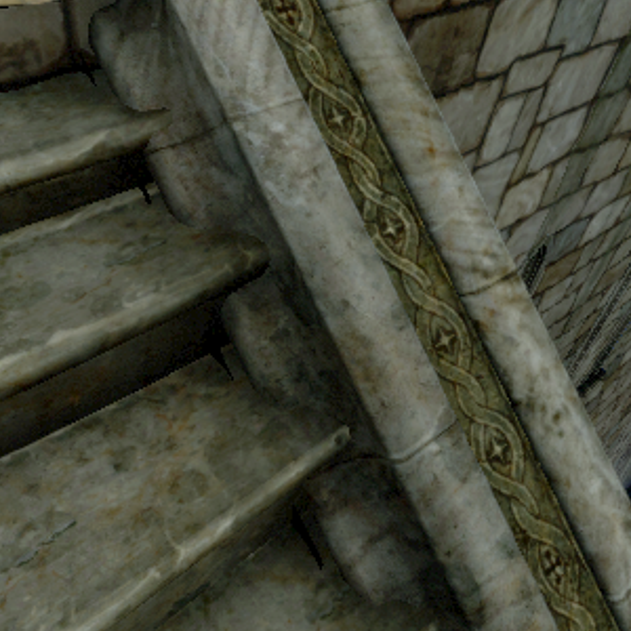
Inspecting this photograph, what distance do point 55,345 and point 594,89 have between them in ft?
9.90

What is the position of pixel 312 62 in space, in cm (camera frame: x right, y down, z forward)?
(-1, -56, 145)

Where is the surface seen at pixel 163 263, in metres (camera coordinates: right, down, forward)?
(-0.30, -0.11, 1.31)

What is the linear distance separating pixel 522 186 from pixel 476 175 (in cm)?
55

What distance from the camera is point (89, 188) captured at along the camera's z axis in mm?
1386

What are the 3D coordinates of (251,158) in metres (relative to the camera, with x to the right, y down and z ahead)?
(-0.13, -0.31, 1.30)

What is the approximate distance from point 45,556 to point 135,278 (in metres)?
0.50

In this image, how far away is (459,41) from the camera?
228cm

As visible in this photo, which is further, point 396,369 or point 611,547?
point 611,547

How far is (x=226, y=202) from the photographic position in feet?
4.59

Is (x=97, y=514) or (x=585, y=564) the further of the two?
(x=585, y=564)

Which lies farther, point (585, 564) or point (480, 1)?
point (480, 1)

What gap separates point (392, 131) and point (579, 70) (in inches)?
77.8

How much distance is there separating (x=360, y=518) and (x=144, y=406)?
19.9 inches

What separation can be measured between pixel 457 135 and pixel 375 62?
49.3 inches

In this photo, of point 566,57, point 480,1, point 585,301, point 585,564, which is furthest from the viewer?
point 585,301

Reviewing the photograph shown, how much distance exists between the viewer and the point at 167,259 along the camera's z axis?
1.32 m

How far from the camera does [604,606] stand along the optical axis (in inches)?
61.5

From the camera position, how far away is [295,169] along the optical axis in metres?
1.34

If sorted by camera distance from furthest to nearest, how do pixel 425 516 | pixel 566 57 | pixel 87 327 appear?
pixel 566 57
pixel 425 516
pixel 87 327

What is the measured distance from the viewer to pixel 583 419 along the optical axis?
5.25ft

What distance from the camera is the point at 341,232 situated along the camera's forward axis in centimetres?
136

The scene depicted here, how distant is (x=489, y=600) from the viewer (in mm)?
1366
